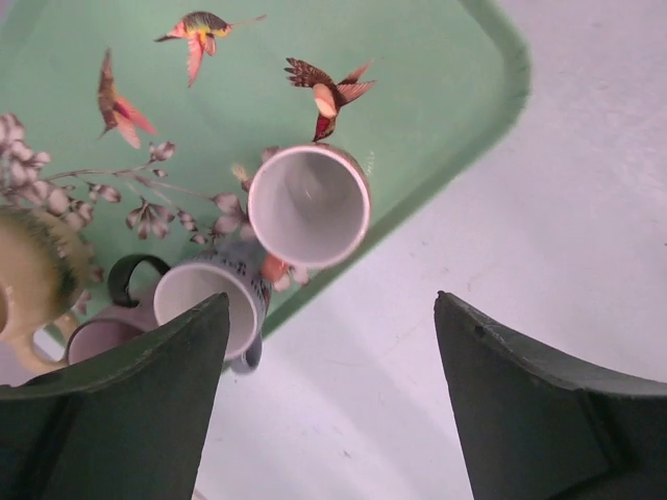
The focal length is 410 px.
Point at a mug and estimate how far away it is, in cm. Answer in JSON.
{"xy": [309, 193], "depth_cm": 31.3}
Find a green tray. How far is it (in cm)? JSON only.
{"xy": [450, 68], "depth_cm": 27.1}
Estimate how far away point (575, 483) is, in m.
0.07
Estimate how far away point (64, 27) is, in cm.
30.1
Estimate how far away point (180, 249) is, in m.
0.34
